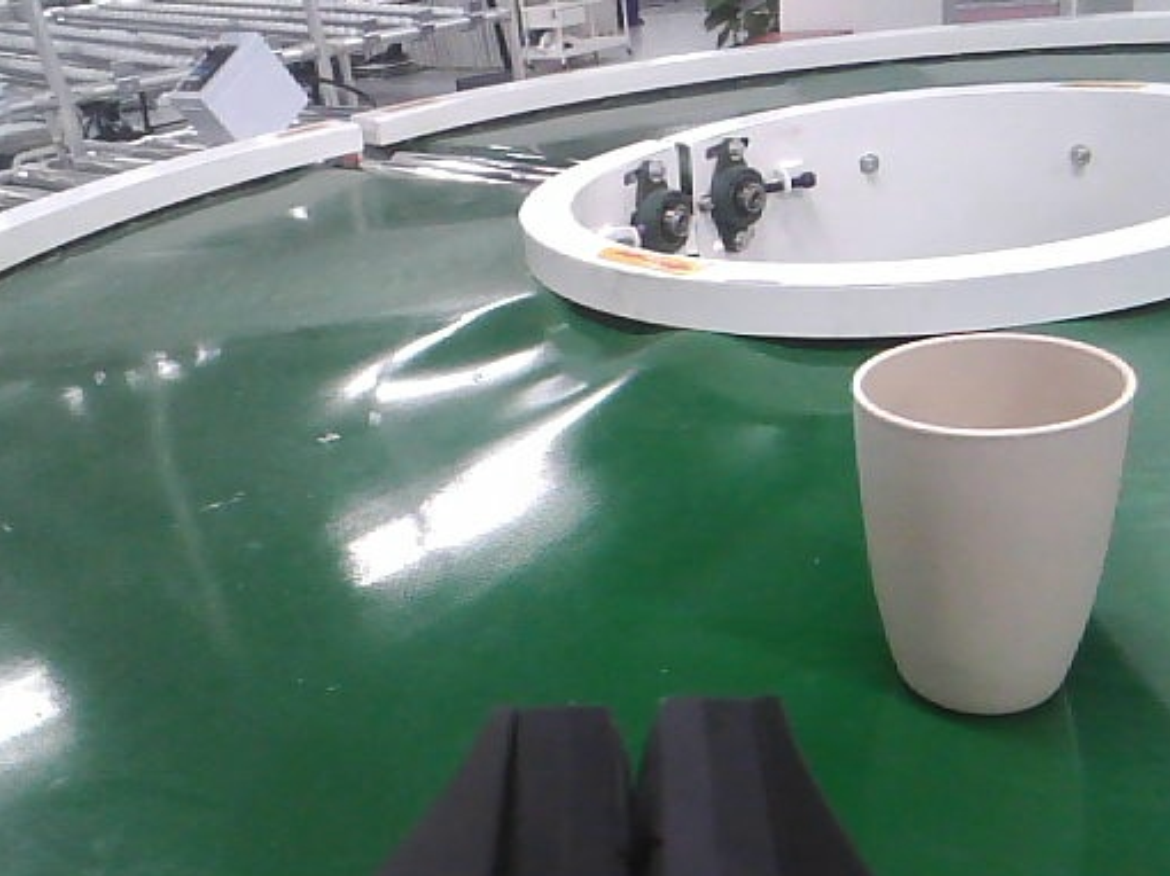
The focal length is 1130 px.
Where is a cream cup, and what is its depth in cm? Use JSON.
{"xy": [994, 519], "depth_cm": 30.9}
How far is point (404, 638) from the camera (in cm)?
42.9
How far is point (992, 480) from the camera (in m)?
0.302
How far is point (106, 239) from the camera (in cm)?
112.3
